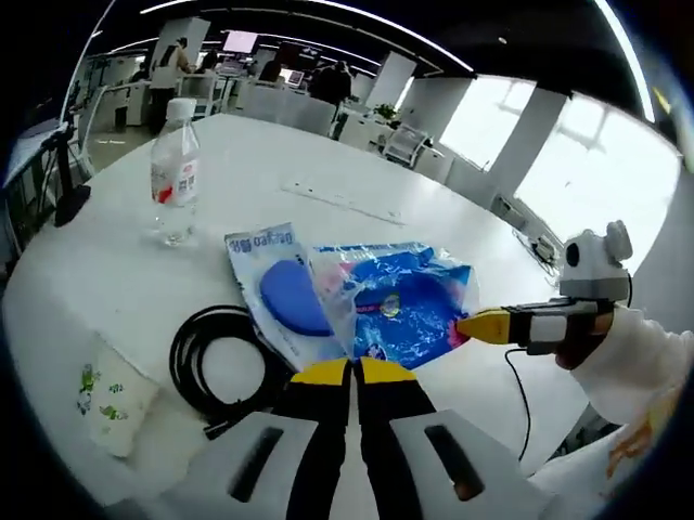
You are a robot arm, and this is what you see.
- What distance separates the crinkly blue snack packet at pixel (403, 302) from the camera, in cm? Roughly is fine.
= 16
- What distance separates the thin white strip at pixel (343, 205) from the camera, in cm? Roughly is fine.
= 47
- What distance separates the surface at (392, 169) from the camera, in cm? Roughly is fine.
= 87
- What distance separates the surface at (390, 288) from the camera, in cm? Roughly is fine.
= 16
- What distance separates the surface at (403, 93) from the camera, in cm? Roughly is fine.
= 476
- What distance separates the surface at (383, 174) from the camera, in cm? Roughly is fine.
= 76
